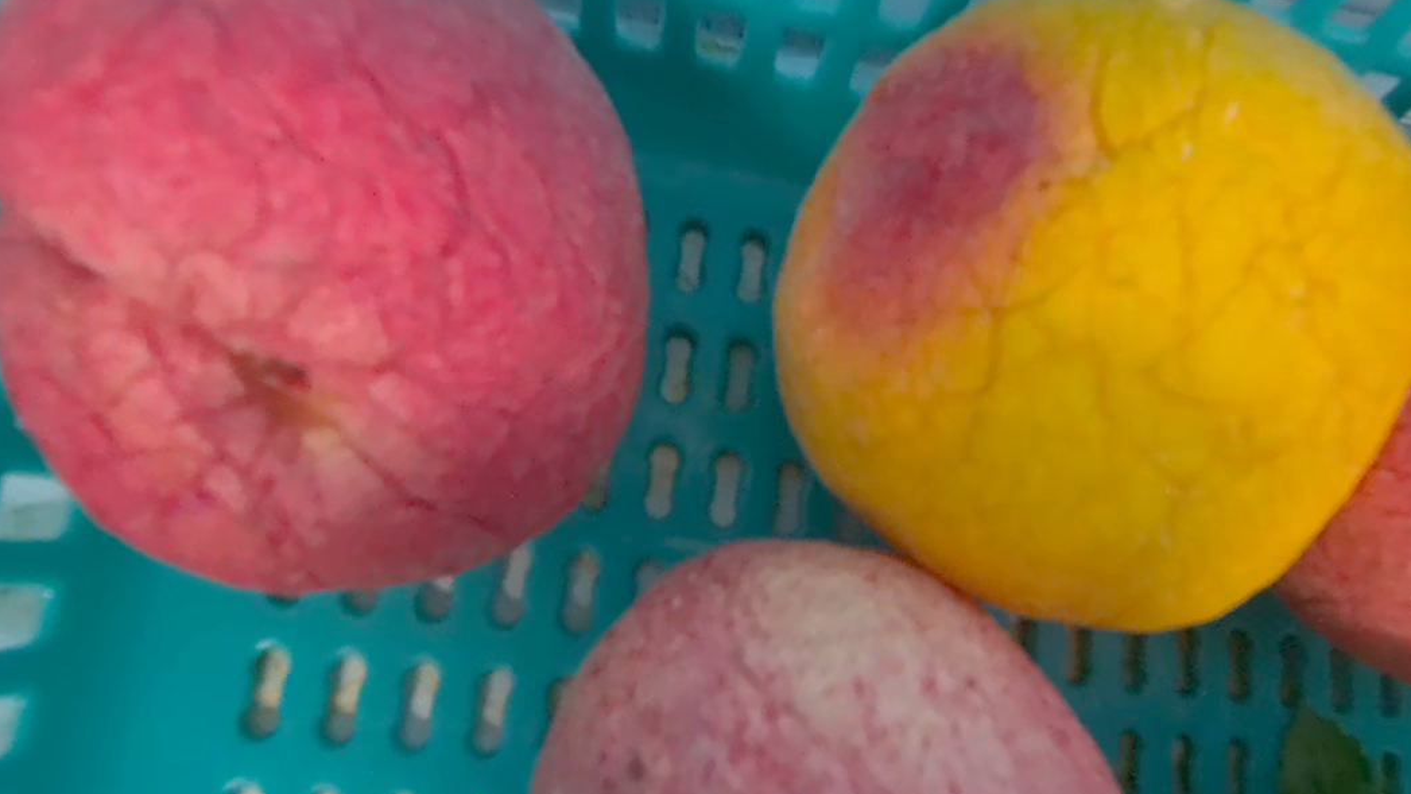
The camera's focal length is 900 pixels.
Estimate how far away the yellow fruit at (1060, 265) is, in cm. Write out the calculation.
True size ~ 5.9 cm
Opposite edges: (849, 126), (1366, 467)
Apparent size = sqrt((1366 - 849)**2 + (467 - 126)**2) = 619 px
Depth = focal length * true size / apparent size = 900 * 5.9 / 619 = 8.6 cm
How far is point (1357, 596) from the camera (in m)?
0.106
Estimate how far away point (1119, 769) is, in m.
0.137
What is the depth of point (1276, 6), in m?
0.117
